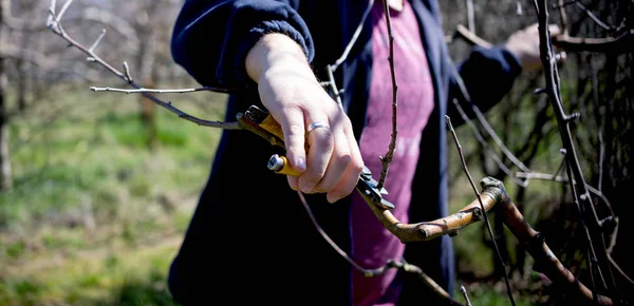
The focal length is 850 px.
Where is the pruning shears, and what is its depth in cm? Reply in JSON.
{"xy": [283, 165], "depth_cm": 76.1}
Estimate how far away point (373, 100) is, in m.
1.128
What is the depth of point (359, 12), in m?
1.131
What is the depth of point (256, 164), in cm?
111.7
